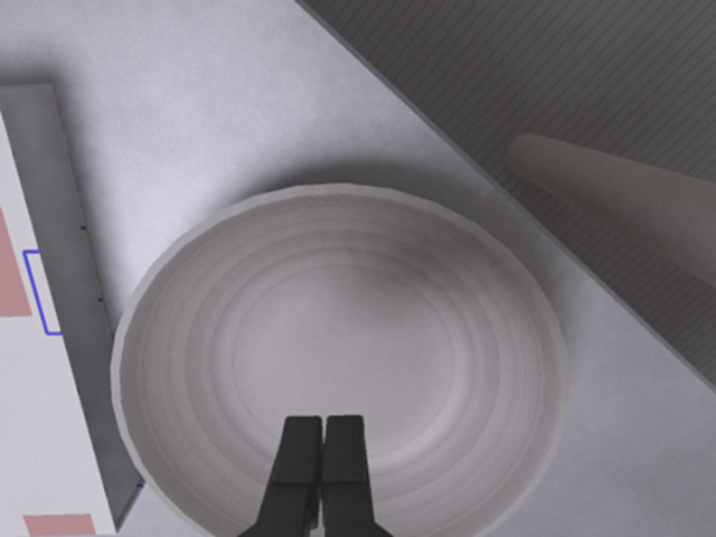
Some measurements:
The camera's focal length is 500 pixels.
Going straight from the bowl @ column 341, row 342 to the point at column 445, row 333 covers 4 centimeters.
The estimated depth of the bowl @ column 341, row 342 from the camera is 20 centimeters.
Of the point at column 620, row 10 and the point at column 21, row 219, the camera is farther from the point at column 620, row 10.
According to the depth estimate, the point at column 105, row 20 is 16 centimeters from the camera.
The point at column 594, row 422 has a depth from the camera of 21 centimeters.
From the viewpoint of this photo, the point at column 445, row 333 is 20 centimeters away.
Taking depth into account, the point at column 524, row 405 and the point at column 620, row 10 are 108 centimeters apart.
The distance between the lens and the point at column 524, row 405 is 19 centimeters.
